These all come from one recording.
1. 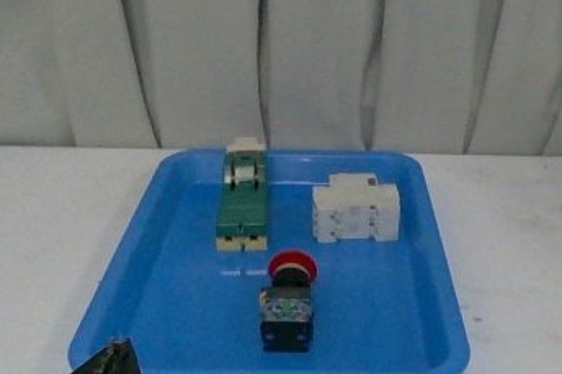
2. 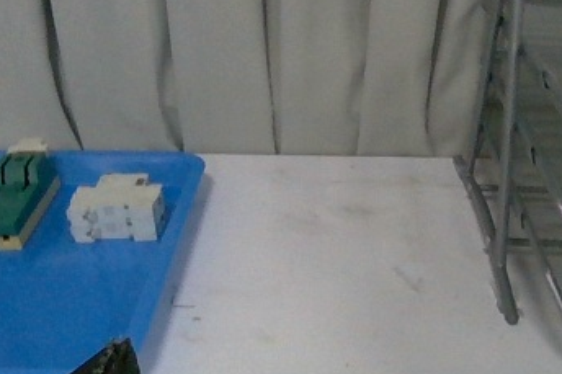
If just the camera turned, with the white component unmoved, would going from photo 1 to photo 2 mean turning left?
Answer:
no
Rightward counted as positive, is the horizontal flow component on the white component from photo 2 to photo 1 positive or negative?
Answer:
positive
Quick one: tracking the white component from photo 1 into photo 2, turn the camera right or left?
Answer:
left
